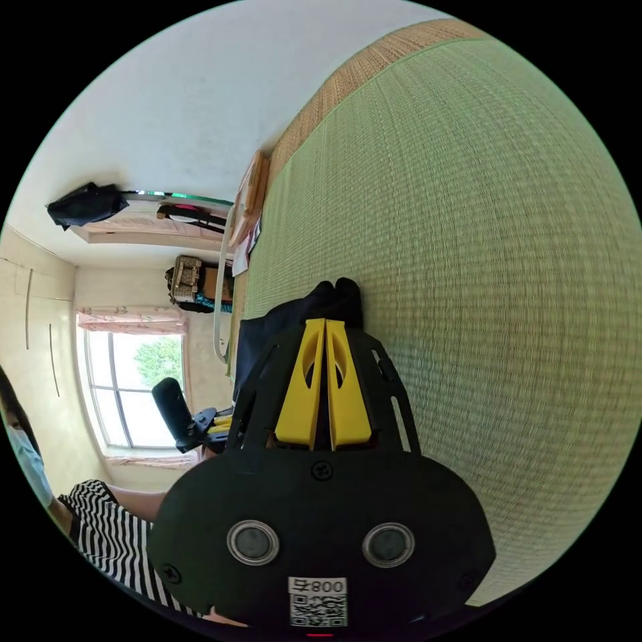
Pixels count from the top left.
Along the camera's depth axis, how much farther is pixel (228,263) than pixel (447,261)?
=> Around 247.4cm
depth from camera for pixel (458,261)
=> Around 14.4cm
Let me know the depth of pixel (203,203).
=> Around 111.4cm
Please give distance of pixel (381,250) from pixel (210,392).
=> Around 423.4cm
